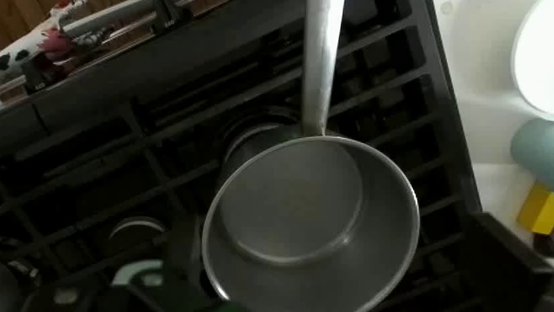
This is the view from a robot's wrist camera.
Q1. Is the surface at (x=531, y=168) out past 900 mm from the camera? Write 1 for yes and 0 for no.
A1. 0

Q2. Camera-wise, the stove @ (x=223, y=43) or the surface at (x=323, y=270), which is closer?
A2. the stove @ (x=223, y=43)

Q3. I'd like the distance from the camera to the surface at (x=454, y=273).
A3. roughly 589 mm

Q4. I want the depth gap: how far behind the surface at (x=104, y=120) is the surface at (x=543, y=57)?
A4. roughly 101 mm

Q5. Report the depth value at the surface at (x=50, y=58).
A5. roughly 555 mm

Q6. Can you tell how far the surface at (x=449, y=134) is from the camera?
A6. roughly 530 mm

